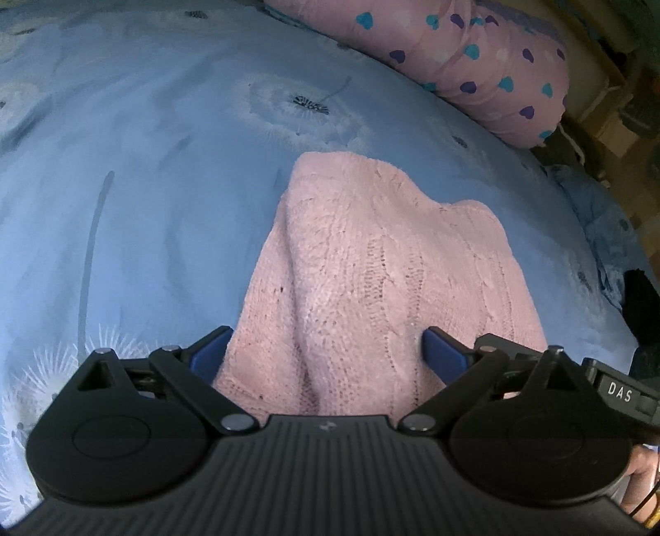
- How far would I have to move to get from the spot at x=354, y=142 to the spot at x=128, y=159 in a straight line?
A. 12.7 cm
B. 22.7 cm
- B. 22.7 cm
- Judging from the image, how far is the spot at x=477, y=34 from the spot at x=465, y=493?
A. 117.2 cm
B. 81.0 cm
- B. 81.0 cm
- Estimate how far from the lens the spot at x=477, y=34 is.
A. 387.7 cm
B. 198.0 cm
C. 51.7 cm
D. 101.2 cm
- C. 51.7 cm
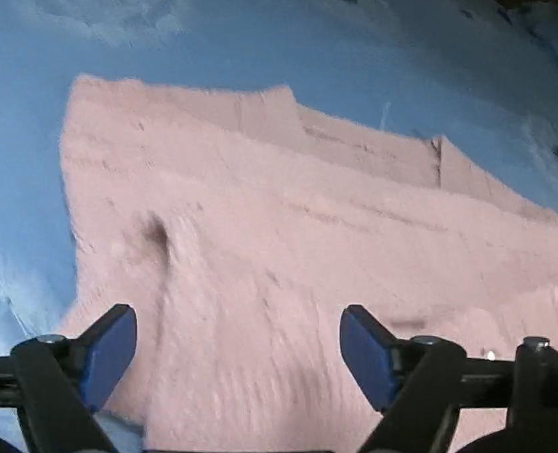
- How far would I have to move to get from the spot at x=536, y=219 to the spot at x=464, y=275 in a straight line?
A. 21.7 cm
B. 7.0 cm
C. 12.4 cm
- C. 12.4 cm
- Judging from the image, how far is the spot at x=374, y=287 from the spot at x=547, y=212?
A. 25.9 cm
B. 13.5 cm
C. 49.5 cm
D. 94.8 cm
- A. 25.9 cm
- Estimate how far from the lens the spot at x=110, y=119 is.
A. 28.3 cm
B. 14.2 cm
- A. 28.3 cm
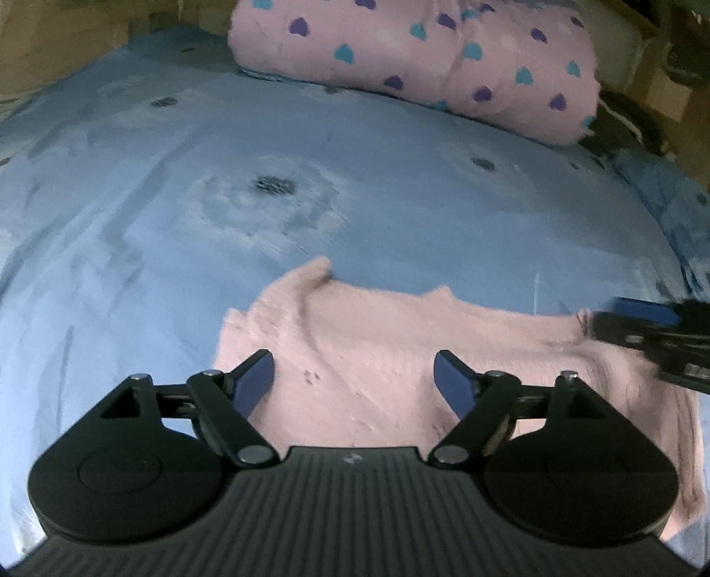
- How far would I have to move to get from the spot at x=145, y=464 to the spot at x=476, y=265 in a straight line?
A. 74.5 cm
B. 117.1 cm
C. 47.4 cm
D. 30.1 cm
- D. 30.1 cm
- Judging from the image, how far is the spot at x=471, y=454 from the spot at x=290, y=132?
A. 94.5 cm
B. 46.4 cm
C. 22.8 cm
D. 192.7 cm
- B. 46.4 cm
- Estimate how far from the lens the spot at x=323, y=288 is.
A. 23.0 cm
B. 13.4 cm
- A. 23.0 cm
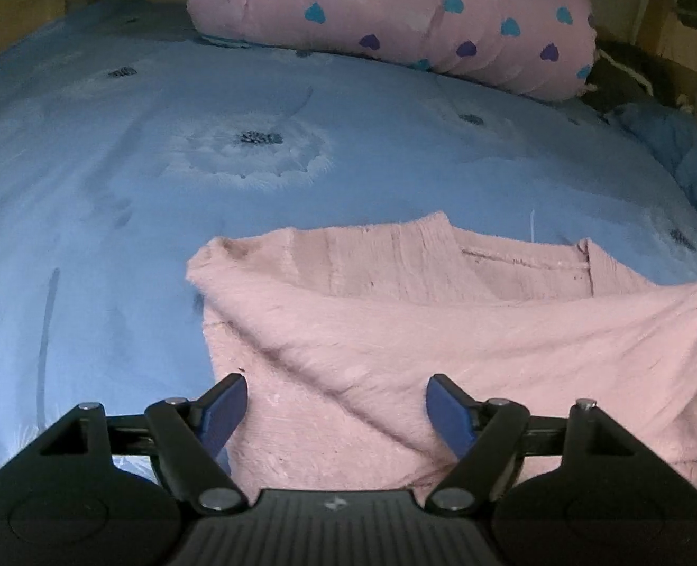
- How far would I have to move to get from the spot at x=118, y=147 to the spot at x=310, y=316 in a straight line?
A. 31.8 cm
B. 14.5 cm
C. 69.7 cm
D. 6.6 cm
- A. 31.8 cm
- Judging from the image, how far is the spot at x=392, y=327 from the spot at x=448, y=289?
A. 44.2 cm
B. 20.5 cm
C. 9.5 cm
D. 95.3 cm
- C. 9.5 cm
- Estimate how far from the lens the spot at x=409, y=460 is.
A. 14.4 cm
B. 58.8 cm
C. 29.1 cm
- A. 14.4 cm
